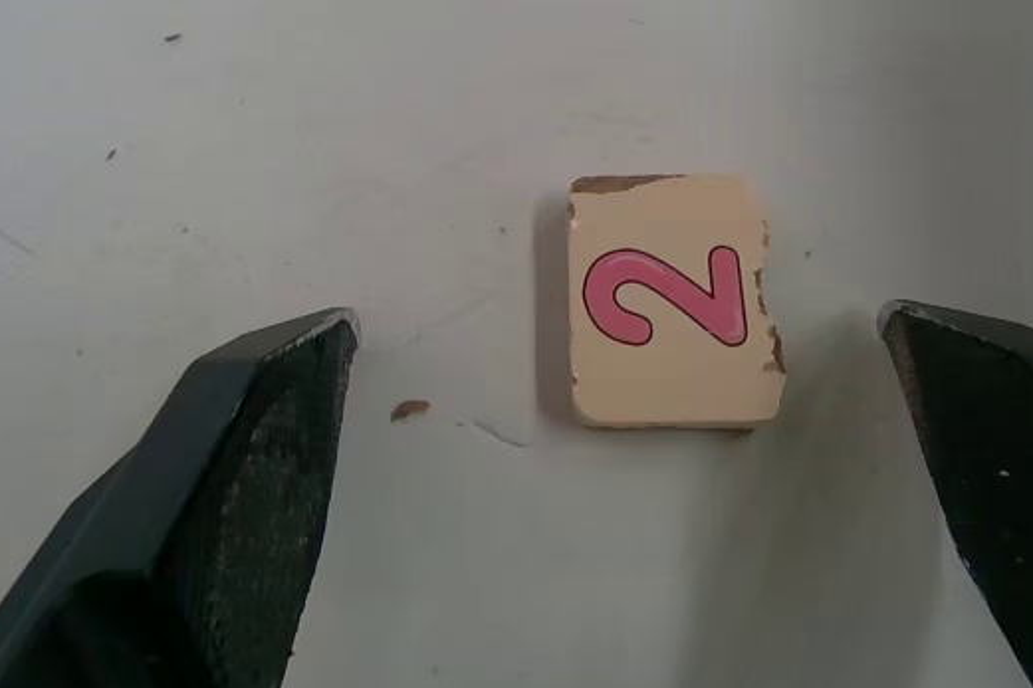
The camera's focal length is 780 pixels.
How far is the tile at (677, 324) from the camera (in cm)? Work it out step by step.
True size ≈ 3.3 cm
Opposite edges: (677, 177), (677, 425)
Size in pixels = 425 - 177 = 248 px
Distance = focal length · true size / size in pixels = 780 · 3.3 / 248 = 10.4 cm
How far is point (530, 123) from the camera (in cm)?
11.8
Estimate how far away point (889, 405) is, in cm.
10.2
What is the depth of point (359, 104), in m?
0.119
